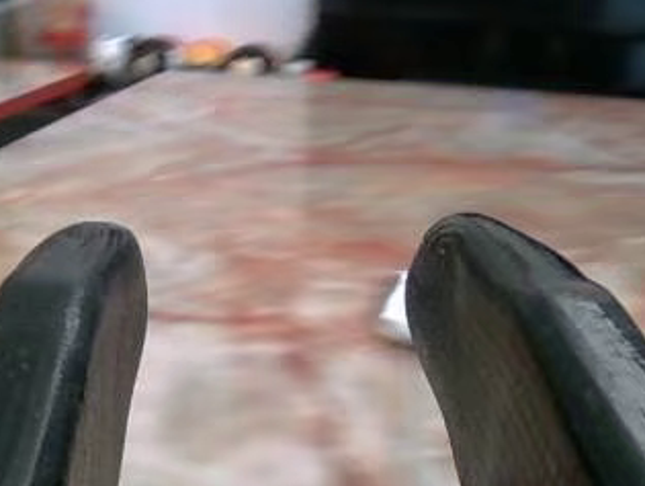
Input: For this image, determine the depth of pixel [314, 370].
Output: About 15.2 inches
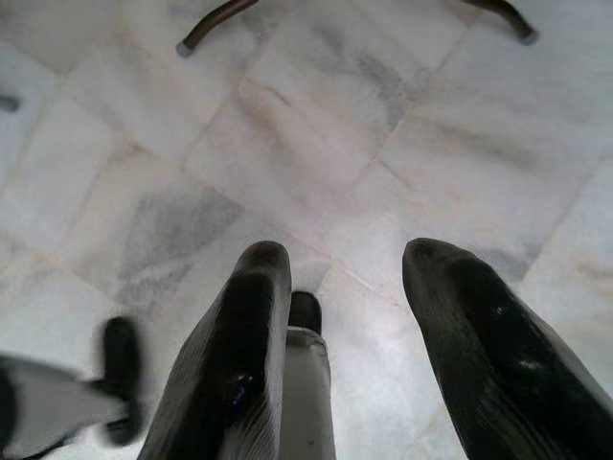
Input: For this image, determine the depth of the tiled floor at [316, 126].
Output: About 26.8 inches
